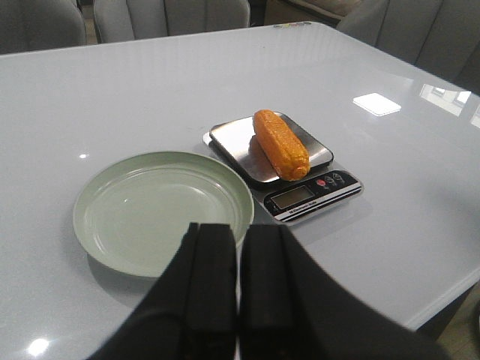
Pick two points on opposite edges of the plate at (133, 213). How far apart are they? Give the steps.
True size ≈ 19.5 cm
Opposite edges: (79, 242), (240, 178)
Size in pixels = √((240 - 79)² + (242 - 178)²) = 173 px
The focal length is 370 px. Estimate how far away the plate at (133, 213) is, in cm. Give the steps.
Distance = focal length × true size / size in pixels = 370 × 19.5 / 173 = 41.7 cm
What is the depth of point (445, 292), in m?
0.396
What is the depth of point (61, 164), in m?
0.499
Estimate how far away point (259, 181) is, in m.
0.450
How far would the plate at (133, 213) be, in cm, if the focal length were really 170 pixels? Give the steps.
Distance = focal length × true size / size in pixels = 170 × 19.5 / 173 = 19.2 cm
